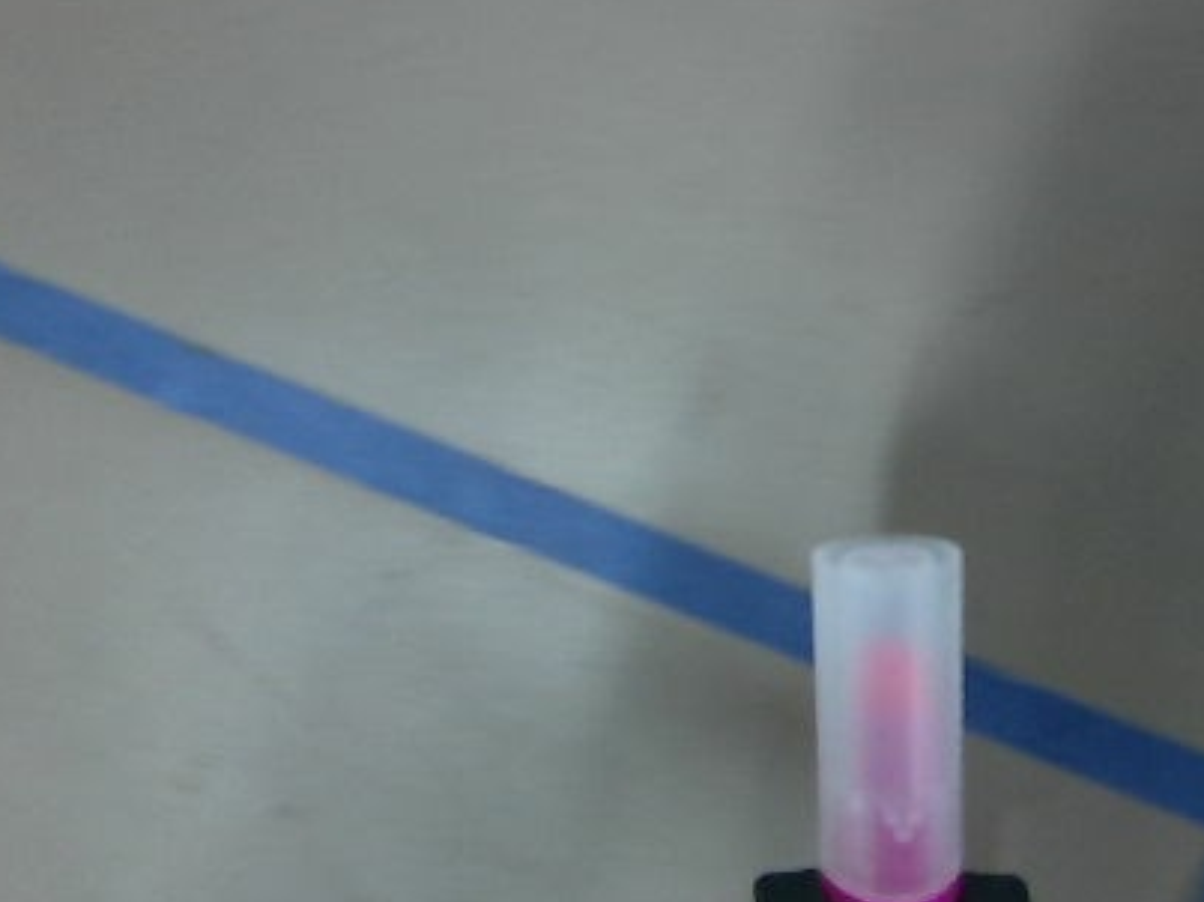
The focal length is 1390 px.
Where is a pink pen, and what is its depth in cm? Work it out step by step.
Pixel: (882, 592)
Endpoints: (824, 857), (958, 856)
Size in the image = sqrt((958 - 824)^2 + (857 - 856)^2) = 134 px
Actual size ≈ 1.5 cm
Distance from the camera = focal length * actual size / size in the image = 1390 * 1.5 / 134 = 15.6 cm
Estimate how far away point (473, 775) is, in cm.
20.9
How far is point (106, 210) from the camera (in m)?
0.20
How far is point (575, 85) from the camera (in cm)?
19.9
